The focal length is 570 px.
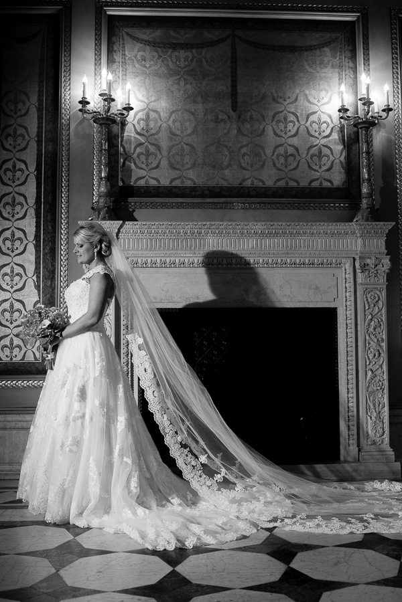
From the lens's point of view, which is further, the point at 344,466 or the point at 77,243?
the point at 344,466

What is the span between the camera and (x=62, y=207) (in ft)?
15.7

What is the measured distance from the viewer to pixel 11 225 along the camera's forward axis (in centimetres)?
480

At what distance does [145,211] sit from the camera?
15.7ft

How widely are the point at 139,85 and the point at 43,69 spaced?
84cm

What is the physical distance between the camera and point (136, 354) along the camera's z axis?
338cm

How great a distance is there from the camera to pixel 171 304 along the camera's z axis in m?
4.57

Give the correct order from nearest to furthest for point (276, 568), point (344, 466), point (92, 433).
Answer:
point (276, 568) < point (92, 433) < point (344, 466)

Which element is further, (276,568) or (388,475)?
(388,475)

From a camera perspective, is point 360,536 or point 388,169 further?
point 388,169

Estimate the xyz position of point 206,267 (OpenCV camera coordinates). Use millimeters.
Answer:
(46, -269, 4598)

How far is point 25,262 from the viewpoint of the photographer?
4781 mm

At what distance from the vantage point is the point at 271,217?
4840 mm

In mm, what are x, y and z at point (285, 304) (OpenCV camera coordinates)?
(696, 30, 4652)

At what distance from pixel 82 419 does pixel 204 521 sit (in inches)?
34.9

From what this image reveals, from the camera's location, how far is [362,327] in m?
4.60

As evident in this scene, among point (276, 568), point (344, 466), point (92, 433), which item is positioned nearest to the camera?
point (276, 568)

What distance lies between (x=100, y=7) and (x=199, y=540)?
439cm

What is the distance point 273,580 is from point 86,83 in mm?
4100

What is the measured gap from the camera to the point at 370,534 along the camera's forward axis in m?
2.84

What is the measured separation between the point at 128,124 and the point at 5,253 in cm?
152

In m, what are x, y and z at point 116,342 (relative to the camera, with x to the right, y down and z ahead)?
(-0.67, 0.33, 4.48)

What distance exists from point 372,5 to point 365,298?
2659mm
